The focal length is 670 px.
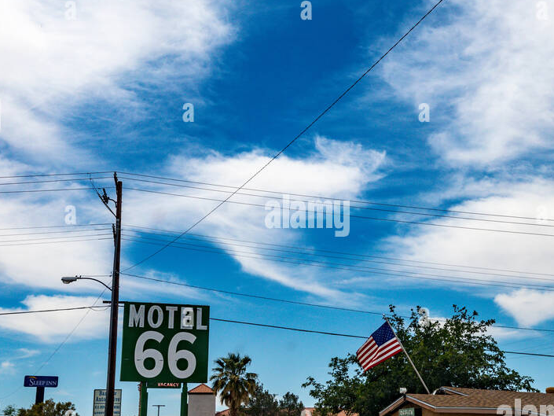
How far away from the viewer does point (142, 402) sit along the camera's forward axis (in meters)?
31.3

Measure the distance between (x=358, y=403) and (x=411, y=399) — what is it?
440 inches

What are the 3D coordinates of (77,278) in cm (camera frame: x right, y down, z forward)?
(-942, 342, 3214)

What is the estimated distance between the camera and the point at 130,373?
30.8 meters

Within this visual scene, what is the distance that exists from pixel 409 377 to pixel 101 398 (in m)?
17.2

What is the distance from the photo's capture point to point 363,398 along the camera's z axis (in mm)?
32679

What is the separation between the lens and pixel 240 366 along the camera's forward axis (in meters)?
72.1

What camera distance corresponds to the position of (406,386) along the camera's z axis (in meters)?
32.9

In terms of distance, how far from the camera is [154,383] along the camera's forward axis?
31.2 m

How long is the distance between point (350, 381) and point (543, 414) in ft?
54.7

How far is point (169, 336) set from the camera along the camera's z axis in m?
32.1

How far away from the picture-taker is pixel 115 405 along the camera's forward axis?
128 feet

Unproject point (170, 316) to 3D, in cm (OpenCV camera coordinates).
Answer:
(-513, 532, 3264)

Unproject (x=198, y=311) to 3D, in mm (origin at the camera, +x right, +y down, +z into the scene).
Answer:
(-3868, 5184, 33184)

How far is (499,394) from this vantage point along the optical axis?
2530 centimetres
